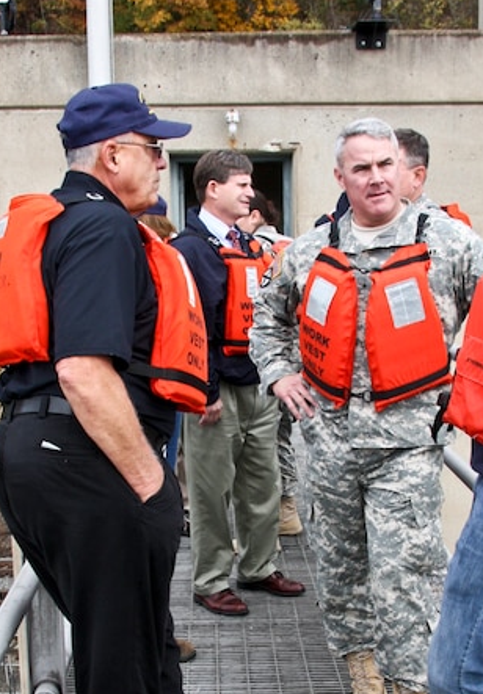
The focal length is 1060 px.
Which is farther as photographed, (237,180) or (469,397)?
(237,180)

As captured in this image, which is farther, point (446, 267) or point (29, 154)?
point (29, 154)

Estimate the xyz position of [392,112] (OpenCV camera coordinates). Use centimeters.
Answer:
(127, -196, 912)

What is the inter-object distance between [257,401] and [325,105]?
488cm

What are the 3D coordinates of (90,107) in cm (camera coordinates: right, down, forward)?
(-35, -55, 251)

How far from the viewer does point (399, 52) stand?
9104 mm

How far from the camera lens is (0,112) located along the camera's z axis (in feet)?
29.6

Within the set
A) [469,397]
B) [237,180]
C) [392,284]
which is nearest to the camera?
[469,397]

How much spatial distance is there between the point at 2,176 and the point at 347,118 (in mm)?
2918

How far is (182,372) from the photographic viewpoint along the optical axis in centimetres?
251

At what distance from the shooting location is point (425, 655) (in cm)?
315

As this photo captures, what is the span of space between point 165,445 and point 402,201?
1.27 meters

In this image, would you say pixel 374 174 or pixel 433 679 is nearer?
pixel 433 679

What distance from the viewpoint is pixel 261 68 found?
907 centimetres

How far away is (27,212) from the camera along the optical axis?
93.1 inches

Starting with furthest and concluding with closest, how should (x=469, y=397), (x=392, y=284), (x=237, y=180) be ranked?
(x=237, y=180)
(x=392, y=284)
(x=469, y=397)

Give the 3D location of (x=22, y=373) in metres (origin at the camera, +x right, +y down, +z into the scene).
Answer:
(-0.50, 0.06, 2.43)

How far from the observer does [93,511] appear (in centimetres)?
231

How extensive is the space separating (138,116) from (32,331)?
1.92 ft

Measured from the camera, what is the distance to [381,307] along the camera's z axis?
10.5ft

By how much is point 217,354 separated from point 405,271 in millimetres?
1675

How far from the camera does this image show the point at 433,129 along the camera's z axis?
29.8 ft

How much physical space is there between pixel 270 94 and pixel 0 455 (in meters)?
7.13
